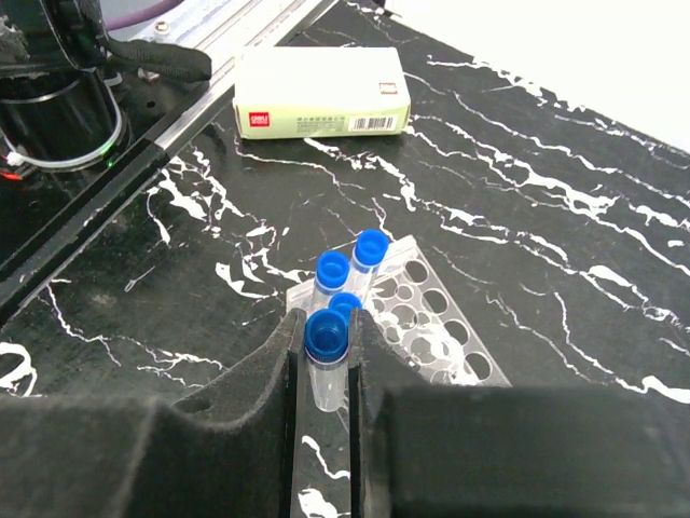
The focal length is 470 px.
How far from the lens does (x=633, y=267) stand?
30.2 cm

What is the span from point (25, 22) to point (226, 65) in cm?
17.8

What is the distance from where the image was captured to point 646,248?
12.22 inches

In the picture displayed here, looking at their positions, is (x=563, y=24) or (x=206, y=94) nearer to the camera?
(x=206, y=94)

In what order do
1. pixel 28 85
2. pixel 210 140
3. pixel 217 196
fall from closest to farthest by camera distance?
pixel 28 85 < pixel 217 196 < pixel 210 140

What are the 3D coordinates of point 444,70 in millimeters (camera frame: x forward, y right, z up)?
(378, 81, 152)

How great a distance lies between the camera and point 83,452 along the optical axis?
1.23 inches

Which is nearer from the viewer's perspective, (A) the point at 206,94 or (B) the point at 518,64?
(A) the point at 206,94

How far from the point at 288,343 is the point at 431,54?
1.134ft

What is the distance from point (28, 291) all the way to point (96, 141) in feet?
0.305

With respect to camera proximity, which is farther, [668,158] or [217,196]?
[668,158]

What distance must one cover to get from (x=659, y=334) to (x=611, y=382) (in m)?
0.051

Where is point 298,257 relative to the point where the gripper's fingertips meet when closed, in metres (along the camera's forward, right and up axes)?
(0.130, -0.023, 0.020)

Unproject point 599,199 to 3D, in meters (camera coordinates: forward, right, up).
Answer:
(0.328, 0.181, 0.042)

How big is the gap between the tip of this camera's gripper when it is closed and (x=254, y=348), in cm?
11.4

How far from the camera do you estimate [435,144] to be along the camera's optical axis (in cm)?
33.6

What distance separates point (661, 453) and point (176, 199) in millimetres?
293

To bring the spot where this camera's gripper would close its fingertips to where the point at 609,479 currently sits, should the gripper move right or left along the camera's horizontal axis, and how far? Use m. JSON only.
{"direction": "right", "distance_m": 0.022}

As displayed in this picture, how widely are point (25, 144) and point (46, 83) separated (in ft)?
0.147

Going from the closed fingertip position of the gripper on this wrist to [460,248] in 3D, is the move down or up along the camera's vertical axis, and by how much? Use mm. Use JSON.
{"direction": "up", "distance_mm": 26}

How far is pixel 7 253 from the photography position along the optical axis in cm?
25.5

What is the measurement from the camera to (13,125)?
0.249 meters

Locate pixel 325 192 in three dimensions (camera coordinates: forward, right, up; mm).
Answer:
(305, -13, 43)

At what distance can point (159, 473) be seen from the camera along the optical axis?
3.9 centimetres

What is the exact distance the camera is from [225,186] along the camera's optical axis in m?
0.300

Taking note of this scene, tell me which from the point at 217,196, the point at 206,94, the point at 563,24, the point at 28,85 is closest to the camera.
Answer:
the point at 28,85

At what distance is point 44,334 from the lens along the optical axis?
242 mm
